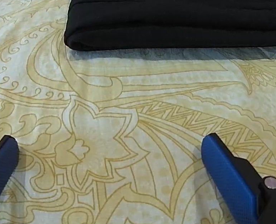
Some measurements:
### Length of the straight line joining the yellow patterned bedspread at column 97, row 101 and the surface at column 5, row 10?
6.9 inches or so.

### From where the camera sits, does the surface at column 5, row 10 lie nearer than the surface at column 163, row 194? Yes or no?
No

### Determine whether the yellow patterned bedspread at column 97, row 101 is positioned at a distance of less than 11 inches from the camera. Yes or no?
Yes

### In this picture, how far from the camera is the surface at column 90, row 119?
5.0 inches, roughly.

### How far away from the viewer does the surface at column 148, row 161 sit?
I'd say 4.5 inches.

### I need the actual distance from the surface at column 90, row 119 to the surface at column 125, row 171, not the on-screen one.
Close to 1.5 inches.

